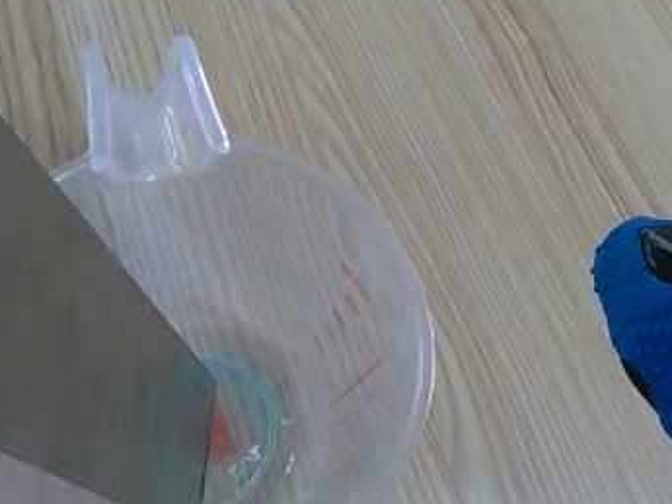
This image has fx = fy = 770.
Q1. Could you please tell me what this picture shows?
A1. It shows a clear plastic container with red markings on a wood-grain surface, with a flat grey piece partly covering it and a blue object at the right edge.

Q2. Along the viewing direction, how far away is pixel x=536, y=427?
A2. 24.4 centimetres

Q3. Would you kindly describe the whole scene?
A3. A translucent, round plastic container with a notched tab on its rim sits on a light wood-grain surface, and red lines are visible on its side. A flat grey piece extends in from the left and covers part of the container. At the right edge, part of a textured blue object with black patches can be seen.

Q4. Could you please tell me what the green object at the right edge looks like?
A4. The object at the right edge is actually blue, with a textured surface and black patches.

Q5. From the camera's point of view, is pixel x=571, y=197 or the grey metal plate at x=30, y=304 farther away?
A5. pixel x=571, y=197

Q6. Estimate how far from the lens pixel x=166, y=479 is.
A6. 18.2 centimetres

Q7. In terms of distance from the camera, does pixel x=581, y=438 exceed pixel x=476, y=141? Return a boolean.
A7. false

